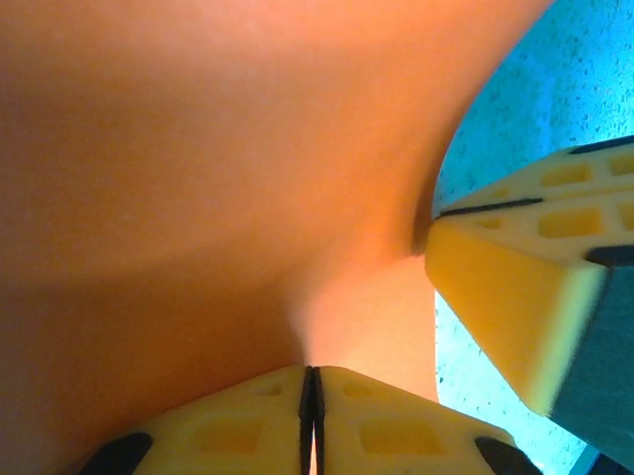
Let me check the distance from the spot at pixel [250, 19] to the spot at pixel [362, 301]. I need it in cm. Answer: 6.2 centimetres
Let me check the distance from the spot at pixel [462, 404] to the spot at pixel [482, 239]. I need it in cm. Answer: 8.7 centimetres
Let me check the distance from the spot at pixel [79, 452] to the spot at pixel [445, 103]. I need it in cm. Answer: 9.7 centimetres
How far away does the spot at pixel [462, 404] sit from the point where this was shot in cm? Answer: 15.2 centimetres
Report the depth value at the spot at pixel [445, 103]. I need it in cm. Answer: 10.1 centimetres
What's the depth of the spot at pixel [362, 301] in this frame in cm? Answer: 10.1 centimetres
which is nearer, the spot at pixel [482, 239] or the spot at pixel [22, 24] Answer: the spot at pixel [22, 24]
